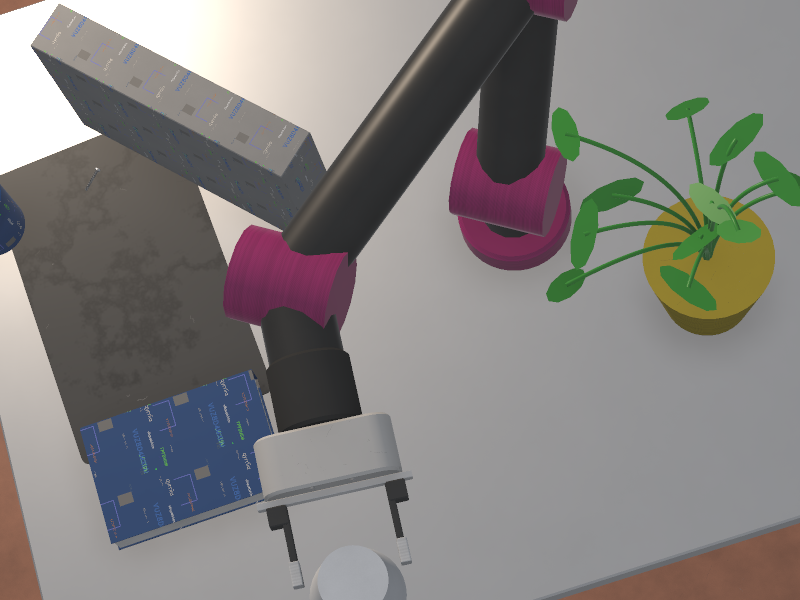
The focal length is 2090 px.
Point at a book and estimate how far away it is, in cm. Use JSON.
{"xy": [178, 459], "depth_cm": 200.0}
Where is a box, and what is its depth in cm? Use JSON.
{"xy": [180, 118], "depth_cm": 193.6}
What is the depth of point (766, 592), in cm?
263.9
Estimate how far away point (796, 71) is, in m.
2.080
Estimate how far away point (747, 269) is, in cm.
190.9
